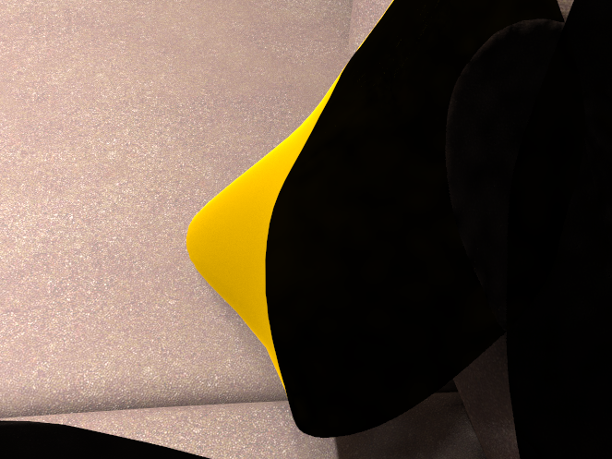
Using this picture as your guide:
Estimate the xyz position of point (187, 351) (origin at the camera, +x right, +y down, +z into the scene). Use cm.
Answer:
(-14, 14, 95)

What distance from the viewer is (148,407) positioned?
0.94 m

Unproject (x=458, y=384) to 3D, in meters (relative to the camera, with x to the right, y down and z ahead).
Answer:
(0.18, 0.18, 0.97)

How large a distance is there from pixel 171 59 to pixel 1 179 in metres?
0.36

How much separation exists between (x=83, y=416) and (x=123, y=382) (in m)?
0.06

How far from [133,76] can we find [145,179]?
0.71ft

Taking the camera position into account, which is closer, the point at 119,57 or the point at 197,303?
the point at 197,303

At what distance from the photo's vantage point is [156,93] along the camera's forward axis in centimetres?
122

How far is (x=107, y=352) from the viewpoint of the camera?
0.93 meters

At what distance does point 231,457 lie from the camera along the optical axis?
0.88 metres

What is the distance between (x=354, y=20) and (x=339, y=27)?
0.05 meters

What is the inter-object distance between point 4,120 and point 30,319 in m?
0.33

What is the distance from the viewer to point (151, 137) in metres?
1.15

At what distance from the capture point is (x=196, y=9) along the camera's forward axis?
1.41 metres

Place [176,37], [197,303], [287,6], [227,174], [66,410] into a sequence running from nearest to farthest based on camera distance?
1. [66,410]
2. [197,303]
3. [227,174]
4. [176,37]
5. [287,6]

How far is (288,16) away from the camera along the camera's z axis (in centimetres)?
147

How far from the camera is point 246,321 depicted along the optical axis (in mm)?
949

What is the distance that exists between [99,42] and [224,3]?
0.27 meters

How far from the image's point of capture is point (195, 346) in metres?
0.96

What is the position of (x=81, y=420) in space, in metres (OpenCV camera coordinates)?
(-0.24, 0.20, 0.88)

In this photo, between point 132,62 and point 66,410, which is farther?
point 132,62

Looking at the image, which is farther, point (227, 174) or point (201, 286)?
point (227, 174)

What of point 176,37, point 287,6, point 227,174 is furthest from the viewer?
point 287,6
